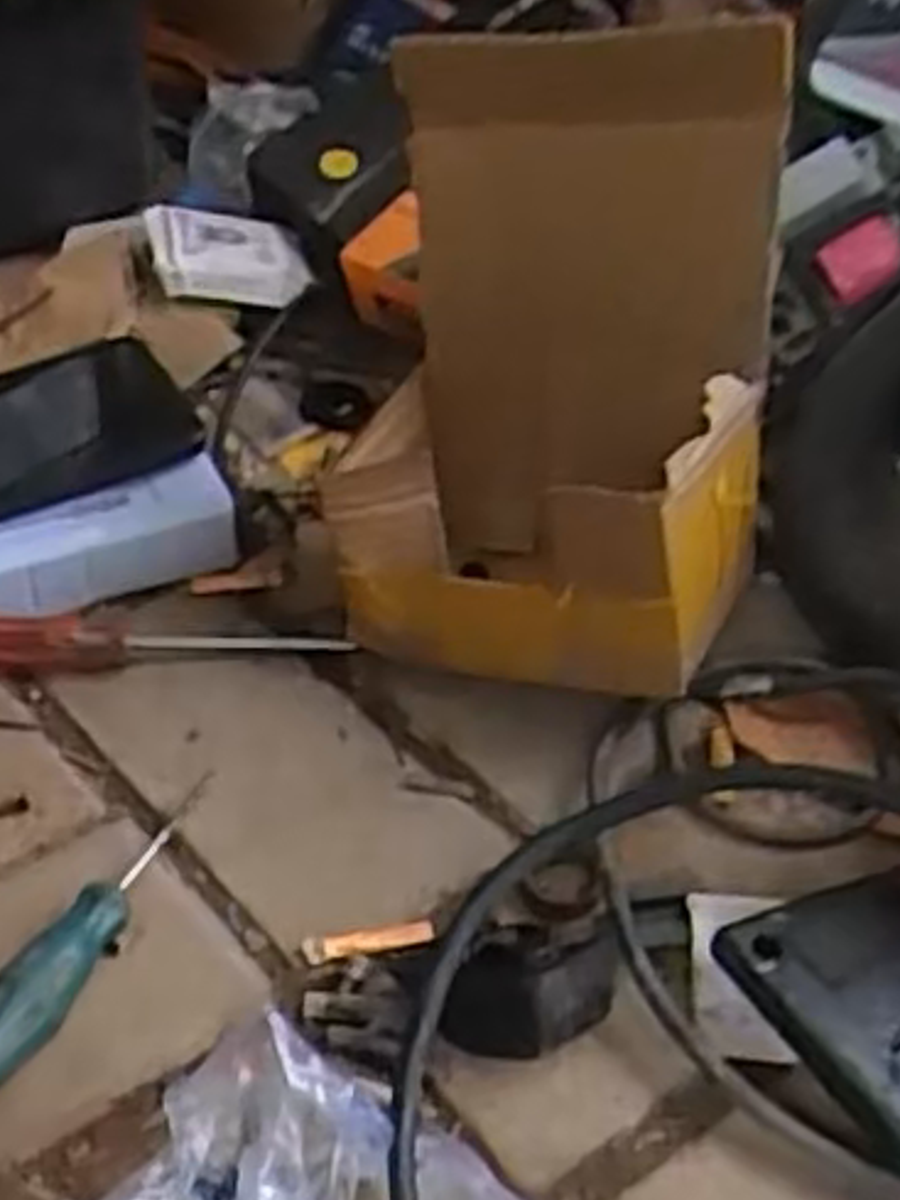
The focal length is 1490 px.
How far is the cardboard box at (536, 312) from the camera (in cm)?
52.0
